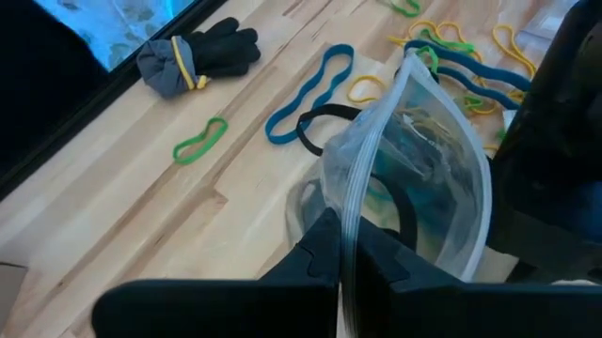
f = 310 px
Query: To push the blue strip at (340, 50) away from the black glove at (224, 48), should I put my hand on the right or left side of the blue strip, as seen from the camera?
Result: Left.
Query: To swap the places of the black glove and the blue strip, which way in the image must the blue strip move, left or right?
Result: Left.
